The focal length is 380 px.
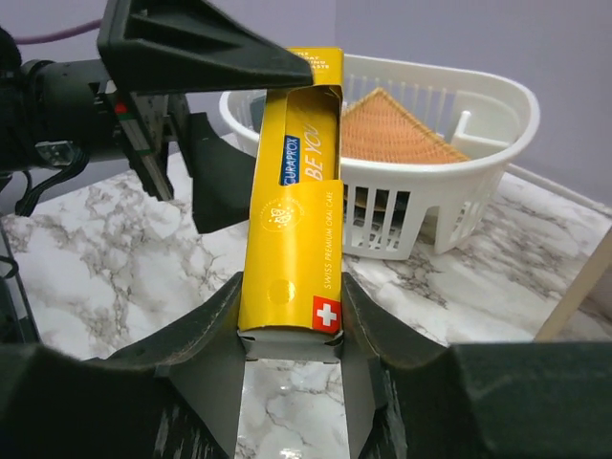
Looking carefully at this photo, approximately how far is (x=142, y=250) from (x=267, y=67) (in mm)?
426

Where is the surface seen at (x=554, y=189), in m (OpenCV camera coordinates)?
(0.408, -0.069, 0.617)

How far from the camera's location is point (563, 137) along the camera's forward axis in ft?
1.97

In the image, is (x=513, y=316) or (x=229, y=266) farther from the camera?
(x=229, y=266)

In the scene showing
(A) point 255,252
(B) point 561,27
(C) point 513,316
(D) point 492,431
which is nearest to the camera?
(D) point 492,431

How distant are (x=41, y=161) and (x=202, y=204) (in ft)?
0.30

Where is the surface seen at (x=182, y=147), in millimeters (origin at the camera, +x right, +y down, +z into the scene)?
(-84, -56, 249)

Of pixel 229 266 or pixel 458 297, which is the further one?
pixel 229 266

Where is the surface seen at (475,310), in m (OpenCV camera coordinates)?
(0.194, 0.091, 0.433)

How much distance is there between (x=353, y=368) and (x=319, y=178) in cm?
8.7

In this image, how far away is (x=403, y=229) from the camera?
0.43 m

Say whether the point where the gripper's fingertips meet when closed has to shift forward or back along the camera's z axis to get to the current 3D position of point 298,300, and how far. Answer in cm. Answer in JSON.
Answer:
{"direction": "back", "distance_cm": 3.1}

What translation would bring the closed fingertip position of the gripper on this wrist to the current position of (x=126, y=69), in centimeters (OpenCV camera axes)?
(-6.7, -8.5, 0.1)

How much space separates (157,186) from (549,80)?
63.0 cm

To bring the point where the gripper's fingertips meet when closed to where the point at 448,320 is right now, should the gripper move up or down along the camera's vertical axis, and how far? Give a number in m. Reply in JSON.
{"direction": "down", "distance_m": 0.081}

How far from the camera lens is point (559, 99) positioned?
583 millimetres

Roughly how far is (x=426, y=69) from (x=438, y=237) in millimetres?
290

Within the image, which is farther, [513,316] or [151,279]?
[151,279]

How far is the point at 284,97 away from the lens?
17.3 centimetres

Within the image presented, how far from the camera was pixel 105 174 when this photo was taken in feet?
2.19

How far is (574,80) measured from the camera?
0.56 meters

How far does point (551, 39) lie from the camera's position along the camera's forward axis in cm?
55.8

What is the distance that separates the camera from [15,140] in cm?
19.5

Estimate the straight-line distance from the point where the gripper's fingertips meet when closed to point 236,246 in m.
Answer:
0.38

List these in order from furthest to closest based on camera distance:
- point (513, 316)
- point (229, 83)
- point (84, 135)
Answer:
point (513, 316)
point (84, 135)
point (229, 83)

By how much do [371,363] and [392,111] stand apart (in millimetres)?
590

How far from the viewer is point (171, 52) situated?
14.8 centimetres
